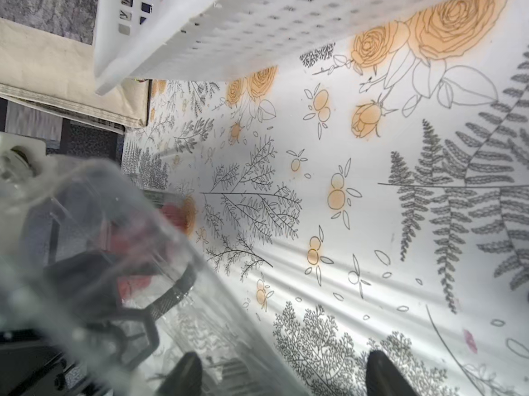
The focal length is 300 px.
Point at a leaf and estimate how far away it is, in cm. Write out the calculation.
Pixel: (473, 86)
Opposite edges: (470, 67), (470, 105)
Span in the image = 105 - 67 = 38 px
Actual span ~ 1.5 cm
Depth = focal length * actual span / span in the image = 300 * 1.5 / 38 = 11.8 cm
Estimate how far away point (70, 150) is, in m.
0.605
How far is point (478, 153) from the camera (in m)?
0.122
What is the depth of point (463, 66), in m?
0.129
